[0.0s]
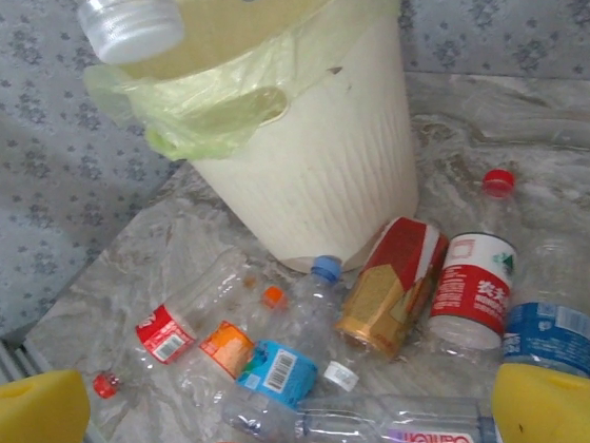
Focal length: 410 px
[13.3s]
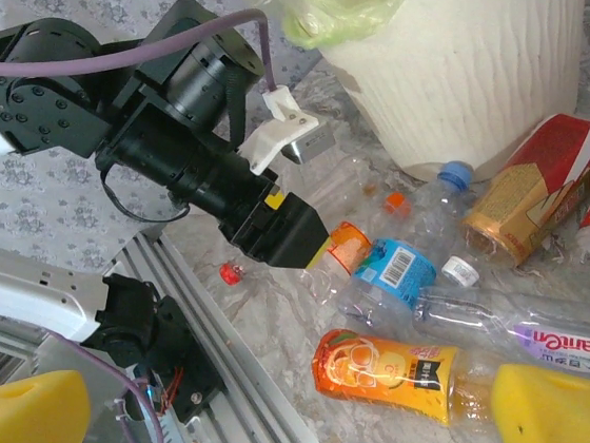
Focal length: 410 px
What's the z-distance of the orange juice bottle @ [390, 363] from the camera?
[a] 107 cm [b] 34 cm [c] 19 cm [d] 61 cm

b

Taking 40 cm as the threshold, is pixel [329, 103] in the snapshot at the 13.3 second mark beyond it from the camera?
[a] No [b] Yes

b

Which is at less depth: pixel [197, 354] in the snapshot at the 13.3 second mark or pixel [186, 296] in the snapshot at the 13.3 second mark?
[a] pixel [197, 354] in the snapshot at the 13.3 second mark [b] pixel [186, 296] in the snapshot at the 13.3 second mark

a

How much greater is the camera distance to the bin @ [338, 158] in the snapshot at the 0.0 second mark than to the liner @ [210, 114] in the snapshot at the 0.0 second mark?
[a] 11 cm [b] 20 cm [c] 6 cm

c

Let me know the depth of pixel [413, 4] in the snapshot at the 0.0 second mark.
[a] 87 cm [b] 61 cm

b

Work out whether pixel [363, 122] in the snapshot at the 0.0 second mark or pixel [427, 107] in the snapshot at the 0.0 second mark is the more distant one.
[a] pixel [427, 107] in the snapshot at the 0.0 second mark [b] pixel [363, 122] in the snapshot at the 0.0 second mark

a

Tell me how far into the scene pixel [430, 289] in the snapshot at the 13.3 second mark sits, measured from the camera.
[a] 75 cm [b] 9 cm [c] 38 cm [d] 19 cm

c

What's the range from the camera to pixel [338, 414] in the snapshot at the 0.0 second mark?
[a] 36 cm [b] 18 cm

a

